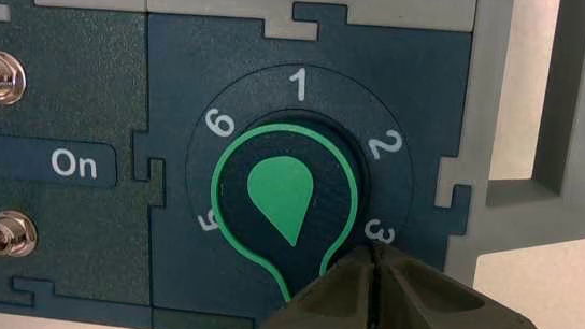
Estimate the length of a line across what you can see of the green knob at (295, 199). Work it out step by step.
True size ≈ 4.1 cm
Edges: (235, 139), (341, 245)
Apparent size = sqrt((341 - 235)^2 + (245 - 139)^2) = 150 px
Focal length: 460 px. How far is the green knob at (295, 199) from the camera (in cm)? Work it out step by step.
Depth = focal length * true size / apparent size = 460 * 4.1 / 150 = 12.6 cm
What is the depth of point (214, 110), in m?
0.146
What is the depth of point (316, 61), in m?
0.140
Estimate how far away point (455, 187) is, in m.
0.144
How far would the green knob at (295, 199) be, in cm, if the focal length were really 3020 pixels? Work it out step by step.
Depth = focal length * true size / apparent size = 3020 * 4.1 / 150 = 82.5 cm
